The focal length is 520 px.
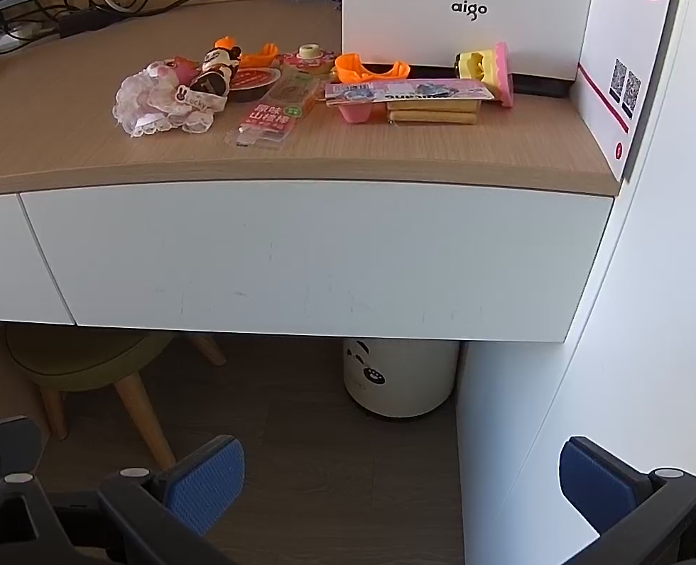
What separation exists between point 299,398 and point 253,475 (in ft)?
0.763

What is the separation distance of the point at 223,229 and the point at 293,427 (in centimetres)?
92.5

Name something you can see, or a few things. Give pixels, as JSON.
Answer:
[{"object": "clear snack packet", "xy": [271, 116]}]

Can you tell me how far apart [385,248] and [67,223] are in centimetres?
27.3

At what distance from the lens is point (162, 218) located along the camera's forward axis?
411mm

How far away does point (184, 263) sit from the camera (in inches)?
17.41

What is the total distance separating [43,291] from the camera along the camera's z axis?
18.95 inches

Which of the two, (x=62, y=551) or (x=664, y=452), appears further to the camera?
(x=664, y=452)

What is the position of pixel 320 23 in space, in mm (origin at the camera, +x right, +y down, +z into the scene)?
(-44, -358, 689)

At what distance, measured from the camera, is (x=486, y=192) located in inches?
14.73

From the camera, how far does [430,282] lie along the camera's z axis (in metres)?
0.436

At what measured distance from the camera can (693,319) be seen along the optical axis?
0.251 metres

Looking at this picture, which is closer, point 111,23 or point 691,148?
point 691,148

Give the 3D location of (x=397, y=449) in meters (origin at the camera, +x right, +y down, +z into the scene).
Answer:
(0.110, 0.384, 1.205)

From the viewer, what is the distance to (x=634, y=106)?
0.316 metres

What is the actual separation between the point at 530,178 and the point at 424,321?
16.0cm

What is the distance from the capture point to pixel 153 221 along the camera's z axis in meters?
0.414

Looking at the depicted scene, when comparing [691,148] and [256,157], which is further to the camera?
[256,157]
